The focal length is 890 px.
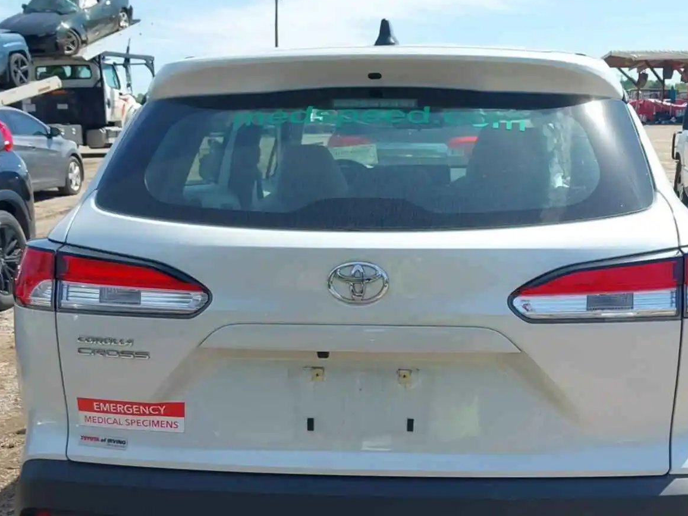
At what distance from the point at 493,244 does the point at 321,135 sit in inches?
25.5

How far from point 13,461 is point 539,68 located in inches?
126

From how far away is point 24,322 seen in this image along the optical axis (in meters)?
2.41

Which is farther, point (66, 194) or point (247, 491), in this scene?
point (66, 194)

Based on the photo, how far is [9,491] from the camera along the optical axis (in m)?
4.00

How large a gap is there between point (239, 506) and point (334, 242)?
70 cm

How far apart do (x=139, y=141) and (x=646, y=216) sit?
4.60 ft

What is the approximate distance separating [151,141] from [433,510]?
1.28 metres

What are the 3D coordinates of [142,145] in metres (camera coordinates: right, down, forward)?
(-0.56, -0.31, 2.56)

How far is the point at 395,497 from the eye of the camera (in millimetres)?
2167

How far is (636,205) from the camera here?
2309 mm

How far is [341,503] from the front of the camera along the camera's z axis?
2.18 meters

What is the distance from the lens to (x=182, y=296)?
7.34 ft

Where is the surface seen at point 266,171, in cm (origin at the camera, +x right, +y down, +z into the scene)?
(-21, -23, 245)

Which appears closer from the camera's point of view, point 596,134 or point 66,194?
point 596,134

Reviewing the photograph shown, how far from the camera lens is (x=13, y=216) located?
23.7 ft

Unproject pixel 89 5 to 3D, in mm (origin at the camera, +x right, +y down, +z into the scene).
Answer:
(-5628, -5581, 20453)

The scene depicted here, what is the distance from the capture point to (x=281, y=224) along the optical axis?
2.30 metres

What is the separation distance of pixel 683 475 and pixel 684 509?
83mm

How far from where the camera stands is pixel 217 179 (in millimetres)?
2483
